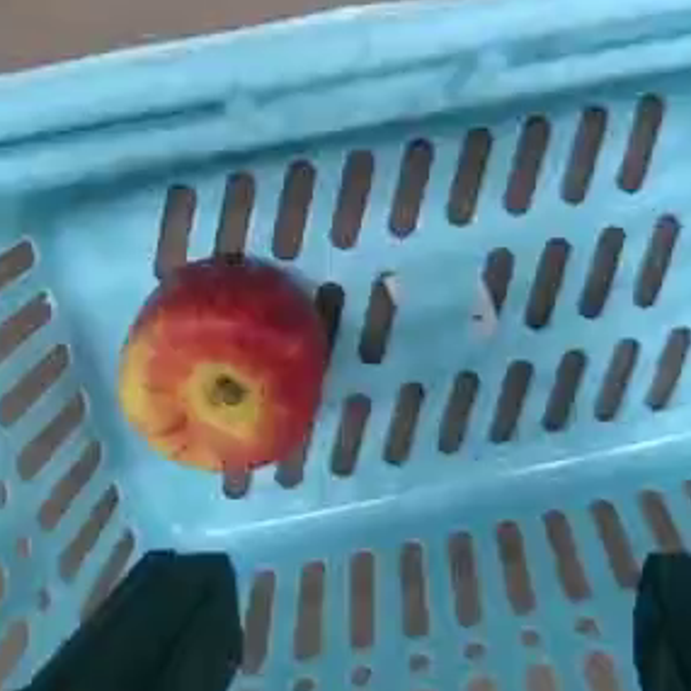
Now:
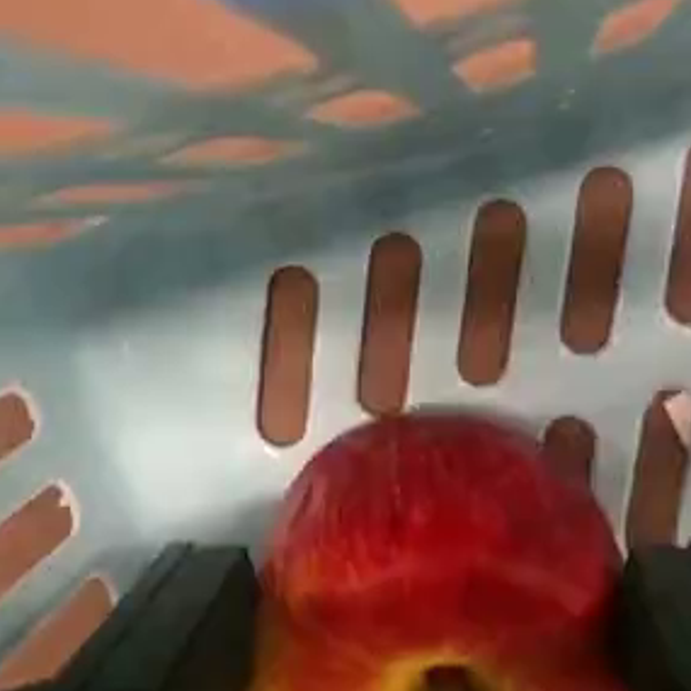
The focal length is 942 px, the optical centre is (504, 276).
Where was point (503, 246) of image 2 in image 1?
[301, 185]
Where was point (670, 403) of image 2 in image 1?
[387, 280]
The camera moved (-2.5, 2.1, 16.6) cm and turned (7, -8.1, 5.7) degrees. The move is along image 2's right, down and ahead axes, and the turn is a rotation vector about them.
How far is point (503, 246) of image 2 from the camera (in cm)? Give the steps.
Match in image 1: (301, 185)
Lens distortion: small
Corrected for the turn = (301, 185) rotated by (-7, 8.1, -5.7) degrees = (435, 315)
Parallax in y = 315 - 246 = 69 px
Pixels from centre = 315 - 276 = 39 px
Depth = (focal length * move down - pixels from centre * move ahead) / parallax = (942 * 2.1 - 39 * 16.6) / 69 = (1978.2 - 647.4) / 69 = 1330.8 / 69 = 19.3 cm
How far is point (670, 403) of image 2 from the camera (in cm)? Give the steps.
Match in image 1: (387, 280)
Lens distortion: small
Corrected for the turn = (387, 280) rotated by (-7, 8.1, -5.7) degrees = (527, 400)
Parallax in x = 527 - 670 = -143 px
Pixels from centre = 527 - 504 = 23 px
Depth = (focal length * move right - pixels from centre * move ahead) / parallax = (942 * (-2.5) - 23 * 16.6) / (-143) = (-2355 - 381.8) / (-143) = -2736.8 / (-143) = 19.1 cm
